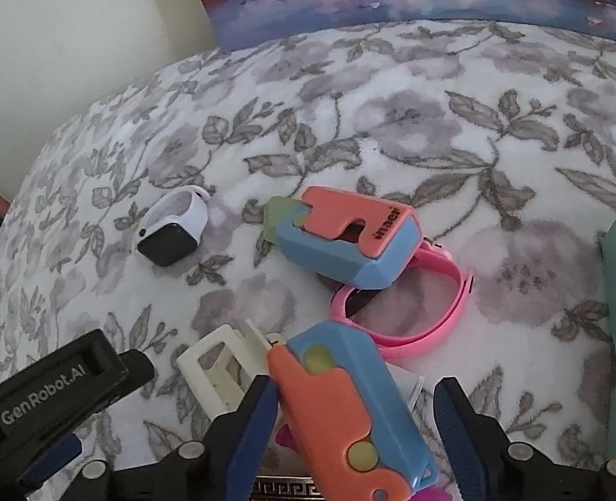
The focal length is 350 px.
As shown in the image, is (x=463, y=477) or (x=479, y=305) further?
(x=479, y=305)

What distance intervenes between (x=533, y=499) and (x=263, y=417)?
78mm

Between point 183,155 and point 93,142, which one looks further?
point 93,142

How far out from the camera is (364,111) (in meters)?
0.24

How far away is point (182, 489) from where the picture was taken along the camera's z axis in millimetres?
59

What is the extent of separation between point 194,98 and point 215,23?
0.342 feet

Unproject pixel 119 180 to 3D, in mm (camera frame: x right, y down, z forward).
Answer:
(-200, -78, 326)

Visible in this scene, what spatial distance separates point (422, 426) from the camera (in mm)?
134

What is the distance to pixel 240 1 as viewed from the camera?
314mm

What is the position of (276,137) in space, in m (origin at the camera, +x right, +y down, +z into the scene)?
(-0.025, -0.085, 0.254)

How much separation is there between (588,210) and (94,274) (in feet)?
1.21

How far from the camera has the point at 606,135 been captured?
0.531 feet

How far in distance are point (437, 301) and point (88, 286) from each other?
0.28m

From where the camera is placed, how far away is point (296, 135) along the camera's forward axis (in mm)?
248

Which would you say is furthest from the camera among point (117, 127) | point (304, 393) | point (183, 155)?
point (117, 127)

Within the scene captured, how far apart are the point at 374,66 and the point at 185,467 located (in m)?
0.29

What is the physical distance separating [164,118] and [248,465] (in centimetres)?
36.9

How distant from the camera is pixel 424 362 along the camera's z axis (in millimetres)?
148

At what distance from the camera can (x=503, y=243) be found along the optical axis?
159 millimetres

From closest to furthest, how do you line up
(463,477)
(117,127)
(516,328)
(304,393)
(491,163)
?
(463,477) < (304,393) < (516,328) < (491,163) < (117,127)

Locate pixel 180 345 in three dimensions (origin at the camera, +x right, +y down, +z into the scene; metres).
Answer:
(-0.080, 0.056, 0.201)

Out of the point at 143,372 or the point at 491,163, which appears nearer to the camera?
the point at 143,372

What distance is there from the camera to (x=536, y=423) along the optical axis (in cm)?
11.6
